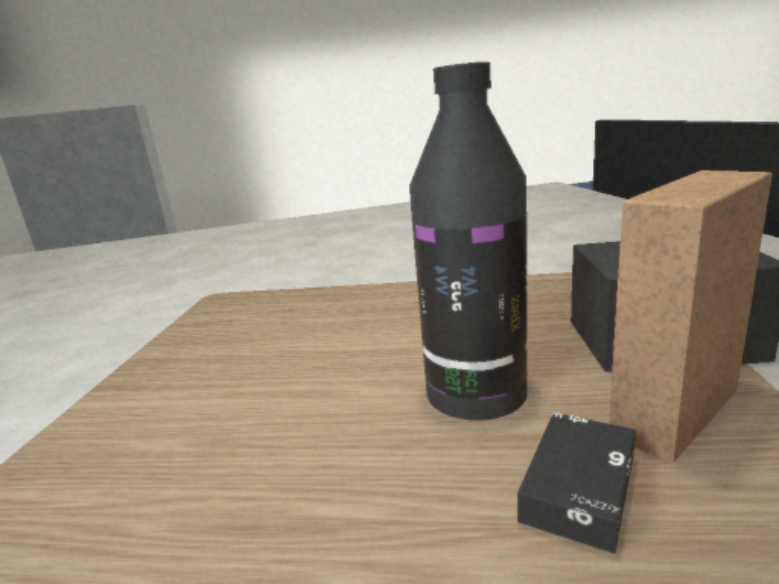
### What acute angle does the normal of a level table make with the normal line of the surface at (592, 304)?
approx. 90°

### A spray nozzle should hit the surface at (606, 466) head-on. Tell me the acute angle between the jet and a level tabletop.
approx. 90°

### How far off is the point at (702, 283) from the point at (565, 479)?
approx. 10.7 centimeters

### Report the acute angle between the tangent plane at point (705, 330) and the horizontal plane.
approx. 90°

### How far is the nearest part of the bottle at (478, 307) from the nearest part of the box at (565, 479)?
approx. 3.2 centimeters

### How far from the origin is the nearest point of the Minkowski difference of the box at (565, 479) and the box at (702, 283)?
approx. 0.8 centimeters

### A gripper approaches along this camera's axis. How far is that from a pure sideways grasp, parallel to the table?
approx. 20°

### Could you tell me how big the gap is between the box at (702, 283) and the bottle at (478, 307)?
approx. 5.3 centimeters

